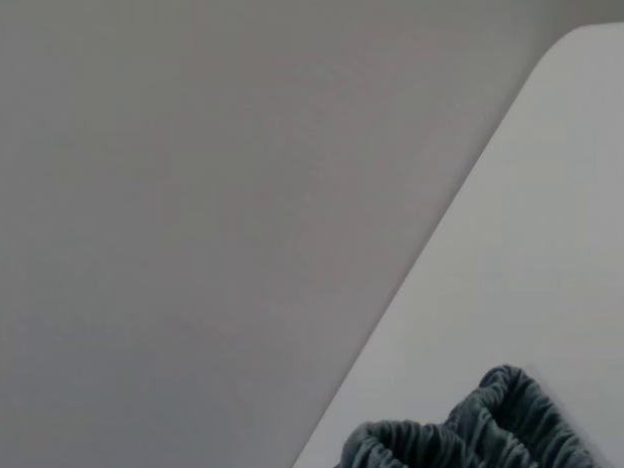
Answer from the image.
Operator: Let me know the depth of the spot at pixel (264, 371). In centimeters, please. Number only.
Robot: 38.9
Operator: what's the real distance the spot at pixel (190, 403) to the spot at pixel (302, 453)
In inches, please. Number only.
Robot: 3.3
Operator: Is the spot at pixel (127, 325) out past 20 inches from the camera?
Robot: No
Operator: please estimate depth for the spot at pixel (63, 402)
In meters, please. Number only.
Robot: 0.354
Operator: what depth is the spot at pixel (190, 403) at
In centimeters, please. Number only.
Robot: 38.0
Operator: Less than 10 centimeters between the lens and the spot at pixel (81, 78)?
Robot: No
